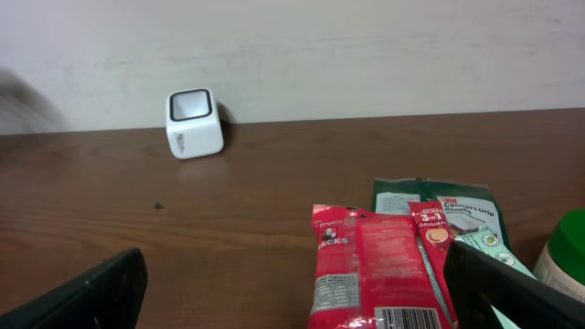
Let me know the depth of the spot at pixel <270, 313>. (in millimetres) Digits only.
261
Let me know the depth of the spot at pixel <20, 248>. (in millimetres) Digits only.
360
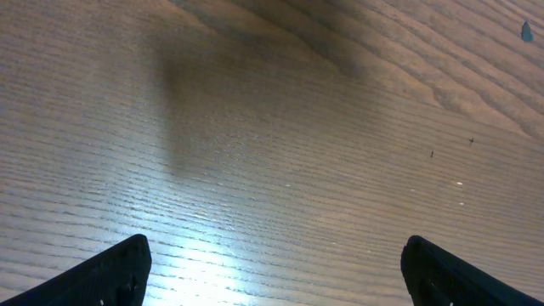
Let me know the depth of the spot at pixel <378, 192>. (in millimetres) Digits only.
209
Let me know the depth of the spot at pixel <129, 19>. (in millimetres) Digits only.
158
